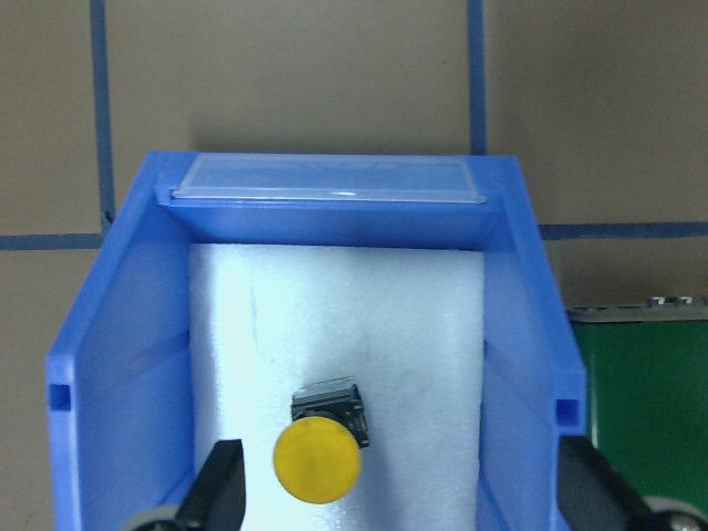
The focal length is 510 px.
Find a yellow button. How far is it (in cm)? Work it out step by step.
Pixel: (315, 454)
Edge pixels: (273, 459), (360, 459)
Span in pixels = 360 - 273 = 87 px
True span ≈ 3.7 cm
Depth = focal length × true span / span in pixels = 510 × 3.7 / 87 = 21.7 cm
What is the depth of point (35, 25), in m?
0.327
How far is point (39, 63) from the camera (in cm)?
32.8
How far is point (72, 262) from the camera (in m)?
0.333
